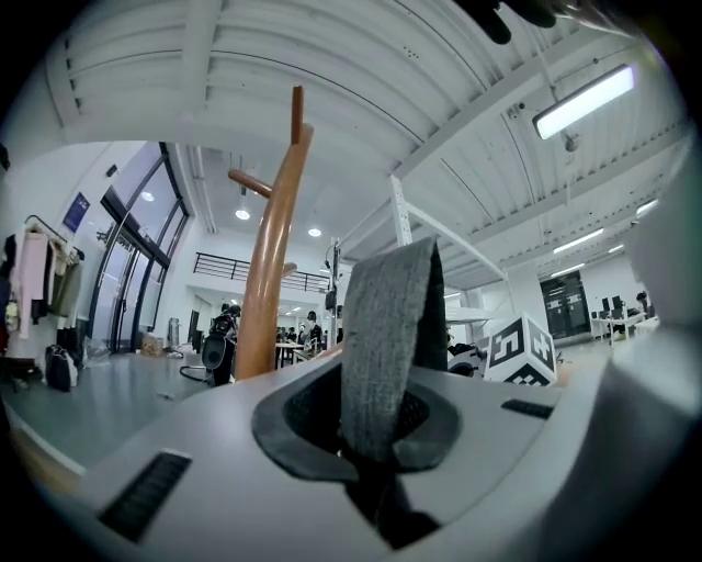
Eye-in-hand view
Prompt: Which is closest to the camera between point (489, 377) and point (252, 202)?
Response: The nearer one is point (489, 377).

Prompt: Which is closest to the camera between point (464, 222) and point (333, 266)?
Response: The nearer one is point (333, 266).

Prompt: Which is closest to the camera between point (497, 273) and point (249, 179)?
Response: The nearer one is point (249, 179).

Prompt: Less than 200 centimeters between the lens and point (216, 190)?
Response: no

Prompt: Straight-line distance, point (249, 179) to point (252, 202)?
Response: Approximately 540 centimeters.

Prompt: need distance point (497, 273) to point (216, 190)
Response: They're about 625 centimeters apart.

